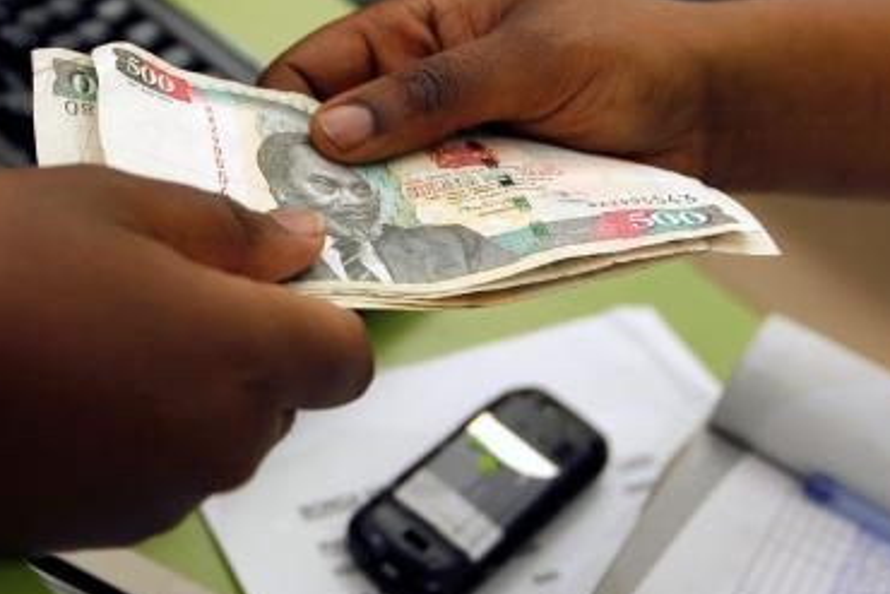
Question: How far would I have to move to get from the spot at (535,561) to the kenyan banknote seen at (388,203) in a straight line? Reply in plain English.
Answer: The Euclidean distance from the spot at (535,561) to the kenyan banknote seen at (388,203) measures 8.3 cm.

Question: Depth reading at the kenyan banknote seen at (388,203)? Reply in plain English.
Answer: From the viewpoint of this photo, the kenyan banknote seen at (388,203) is 31.6 cm away.

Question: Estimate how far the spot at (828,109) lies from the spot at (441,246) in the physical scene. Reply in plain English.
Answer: The segment joining the spot at (441,246) and the spot at (828,109) has a length of 11.9 cm.

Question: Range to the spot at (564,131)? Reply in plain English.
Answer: From the viewpoint of this photo, the spot at (564,131) is 34.4 cm away.

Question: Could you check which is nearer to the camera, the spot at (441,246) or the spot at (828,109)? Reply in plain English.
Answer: Checking the spot at (441,246) against the spot at (828,109), the one with less depth is the spot at (441,246).

